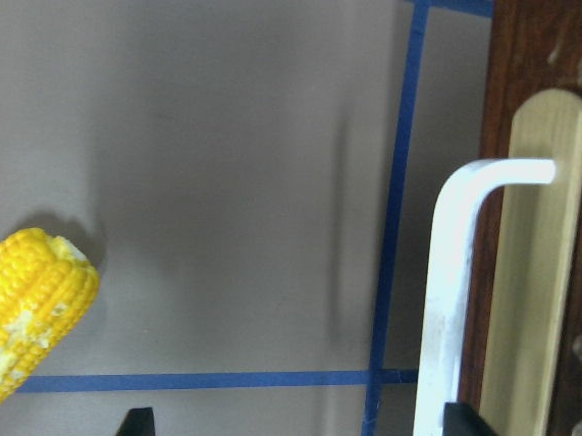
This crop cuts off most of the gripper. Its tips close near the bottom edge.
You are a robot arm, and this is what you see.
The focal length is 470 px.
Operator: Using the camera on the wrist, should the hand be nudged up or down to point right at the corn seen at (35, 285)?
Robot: up
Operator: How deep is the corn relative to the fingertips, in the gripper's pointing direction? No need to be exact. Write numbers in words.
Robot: six centimetres
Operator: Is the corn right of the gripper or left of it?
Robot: left
